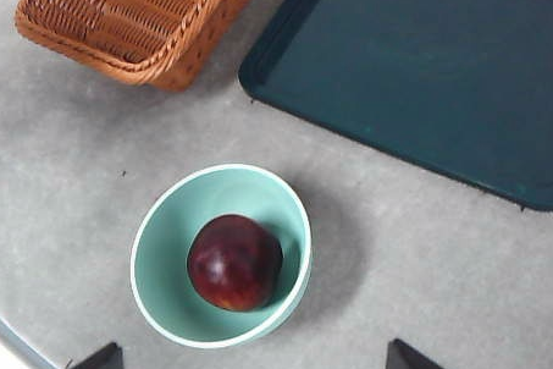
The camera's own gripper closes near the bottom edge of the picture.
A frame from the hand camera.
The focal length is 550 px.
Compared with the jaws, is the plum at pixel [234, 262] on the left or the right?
From what I can see, left.

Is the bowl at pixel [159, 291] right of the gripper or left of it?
It's left for the bowl at pixel [159, 291].

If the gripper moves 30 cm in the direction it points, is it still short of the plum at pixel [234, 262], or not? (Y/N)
N

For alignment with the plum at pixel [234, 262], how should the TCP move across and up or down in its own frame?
Shift 1.1 cm left and 6.8 cm down.

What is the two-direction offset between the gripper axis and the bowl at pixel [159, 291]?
Shift 6.3 cm left and 10.1 cm down.

